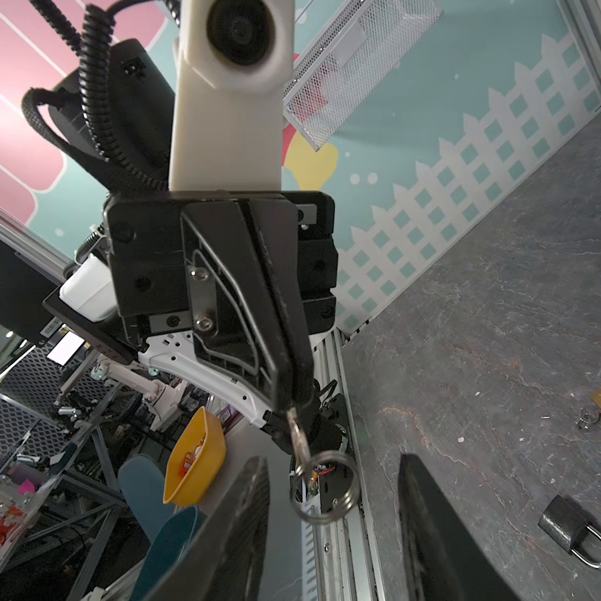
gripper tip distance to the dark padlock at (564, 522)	309 mm
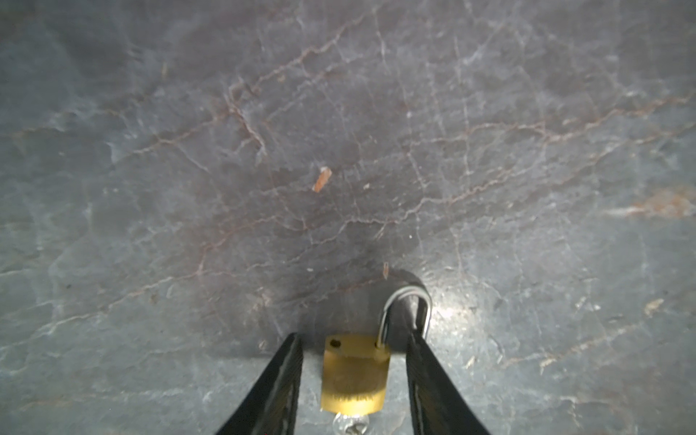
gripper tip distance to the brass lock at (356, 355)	8 mm
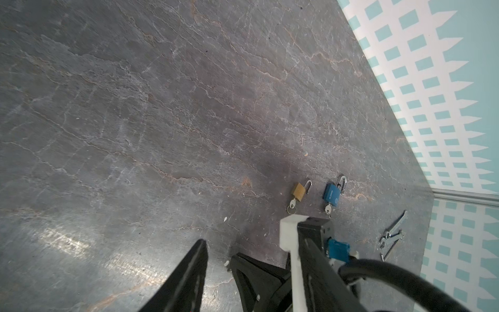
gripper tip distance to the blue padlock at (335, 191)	324 mm
